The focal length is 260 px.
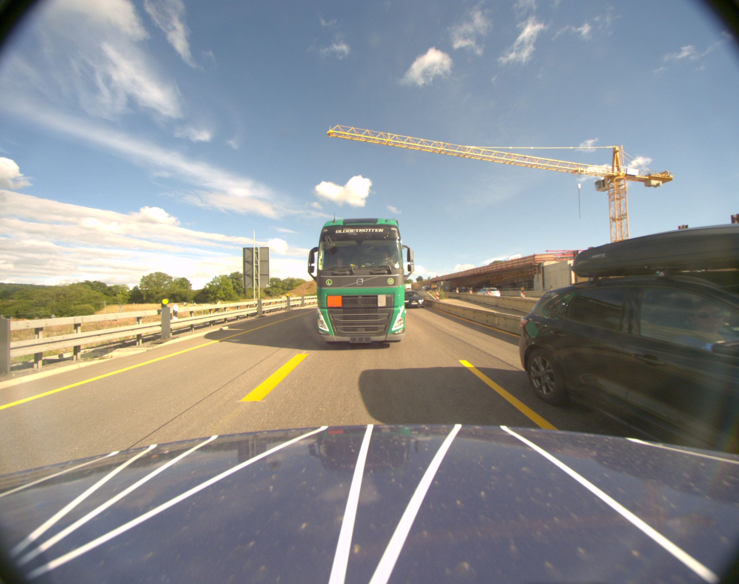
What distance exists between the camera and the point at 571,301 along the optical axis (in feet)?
10.3

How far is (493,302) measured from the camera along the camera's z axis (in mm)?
22492

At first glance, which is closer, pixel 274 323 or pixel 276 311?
pixel 274 323

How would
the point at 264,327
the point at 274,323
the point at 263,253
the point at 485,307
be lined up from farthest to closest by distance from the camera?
the point at 485,307
the point at 263,253
the point at 274,323
the point at 264,327

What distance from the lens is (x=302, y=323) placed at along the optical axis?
1433cm

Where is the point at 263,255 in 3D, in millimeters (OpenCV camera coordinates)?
(-8070, -2913, 19440)

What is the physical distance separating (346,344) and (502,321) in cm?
601

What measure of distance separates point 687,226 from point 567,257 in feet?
65.8

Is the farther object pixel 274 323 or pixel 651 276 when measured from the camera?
pixel 274 323

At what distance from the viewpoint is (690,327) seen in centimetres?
271

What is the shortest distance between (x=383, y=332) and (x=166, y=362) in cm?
586

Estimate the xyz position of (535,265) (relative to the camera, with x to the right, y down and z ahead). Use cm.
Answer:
(2504, -453, 3962)

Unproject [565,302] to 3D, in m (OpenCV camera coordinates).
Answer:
(2.40, 0.09, 3.20)

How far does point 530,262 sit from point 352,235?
4125cm

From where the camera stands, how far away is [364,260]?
879cm

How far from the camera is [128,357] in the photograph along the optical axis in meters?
8.00

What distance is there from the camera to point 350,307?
6710 mm

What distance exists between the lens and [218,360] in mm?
6949

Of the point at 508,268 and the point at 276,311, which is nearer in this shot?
the point at 276,311

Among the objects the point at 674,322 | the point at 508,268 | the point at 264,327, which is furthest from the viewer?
the point at 508,268

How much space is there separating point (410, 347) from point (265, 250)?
1552cm

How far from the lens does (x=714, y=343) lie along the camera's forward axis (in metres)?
2.67

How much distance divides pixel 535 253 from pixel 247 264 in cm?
3871
